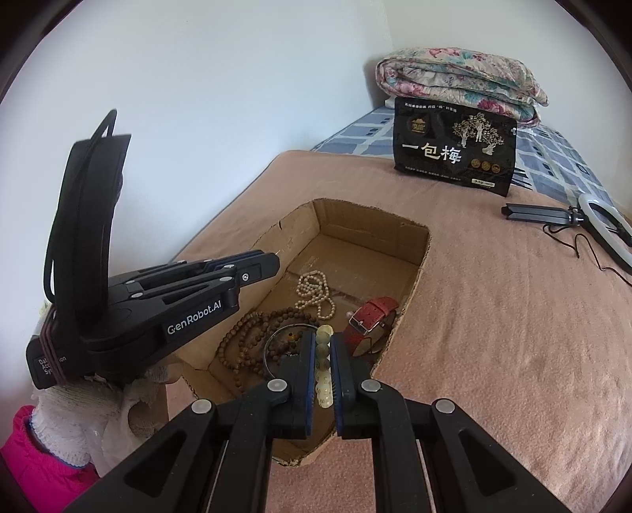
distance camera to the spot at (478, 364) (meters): 0.19
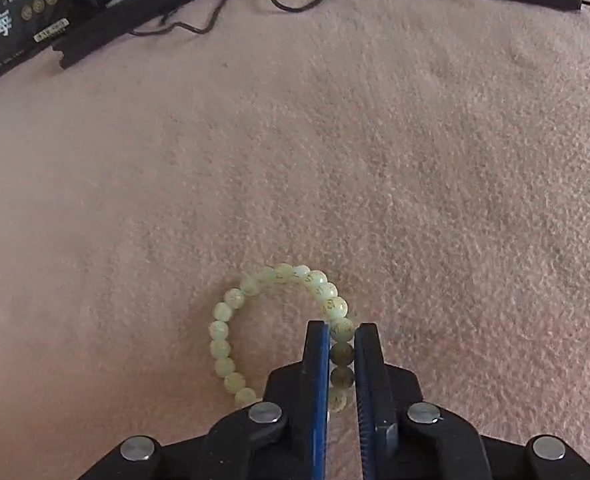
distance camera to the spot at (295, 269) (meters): 0.16
